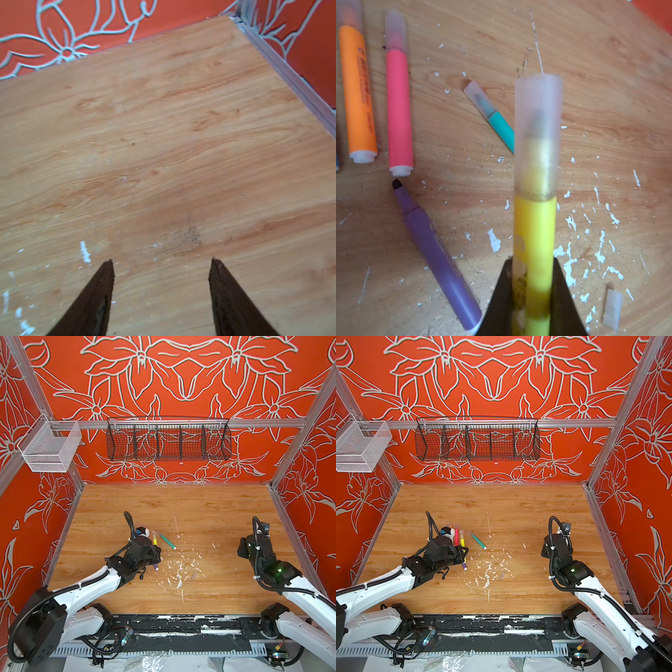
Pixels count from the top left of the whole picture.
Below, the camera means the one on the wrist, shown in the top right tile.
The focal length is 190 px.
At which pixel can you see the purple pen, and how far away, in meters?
(433, 250), 0.151 meters

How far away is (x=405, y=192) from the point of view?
0.153 meters

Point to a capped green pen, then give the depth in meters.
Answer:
(498, 122), 0.192 meters

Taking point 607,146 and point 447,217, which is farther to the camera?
point 607,146

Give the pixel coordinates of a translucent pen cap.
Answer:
[538, 131]

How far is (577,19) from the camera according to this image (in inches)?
12.01

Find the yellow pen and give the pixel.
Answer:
(535,232)

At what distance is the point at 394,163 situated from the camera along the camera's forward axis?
0.151 meters

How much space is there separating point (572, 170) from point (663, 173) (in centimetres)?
22.9

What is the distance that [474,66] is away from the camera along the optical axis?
20.8cm

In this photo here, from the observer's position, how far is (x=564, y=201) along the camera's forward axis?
0.725ft

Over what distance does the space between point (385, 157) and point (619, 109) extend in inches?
13.28

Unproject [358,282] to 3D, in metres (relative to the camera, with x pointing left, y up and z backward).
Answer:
(0.095, -0.071, -0.141)

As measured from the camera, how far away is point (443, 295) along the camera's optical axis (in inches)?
6.20

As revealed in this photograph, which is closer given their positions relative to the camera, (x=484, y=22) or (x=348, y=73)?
(x=348, y=73)

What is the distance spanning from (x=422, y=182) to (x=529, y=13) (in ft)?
0.845

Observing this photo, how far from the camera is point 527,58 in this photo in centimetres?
24.1

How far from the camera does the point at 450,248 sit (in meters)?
0.166

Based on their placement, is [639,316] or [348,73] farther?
[639,316]

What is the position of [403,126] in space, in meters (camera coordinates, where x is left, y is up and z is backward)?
(0.078, 0.031, -0.159)

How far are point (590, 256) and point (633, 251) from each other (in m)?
0.086
